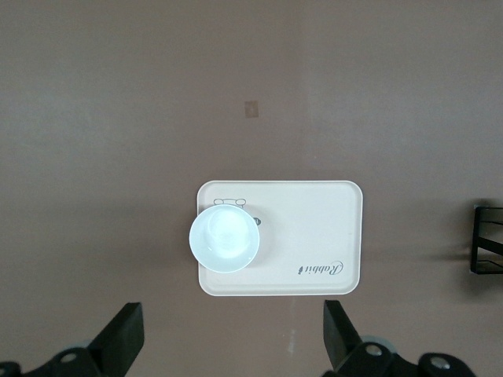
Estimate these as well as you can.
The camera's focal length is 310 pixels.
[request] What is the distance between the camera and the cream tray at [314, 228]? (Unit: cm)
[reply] The cream tray at [314, 228] sits about 57.6cm away.
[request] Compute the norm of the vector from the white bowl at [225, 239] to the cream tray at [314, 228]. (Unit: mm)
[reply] Straight line: 169mm.
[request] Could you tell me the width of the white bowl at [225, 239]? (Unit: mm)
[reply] Best guess: 121mm.
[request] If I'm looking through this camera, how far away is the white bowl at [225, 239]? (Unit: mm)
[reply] It's about 557mm away.
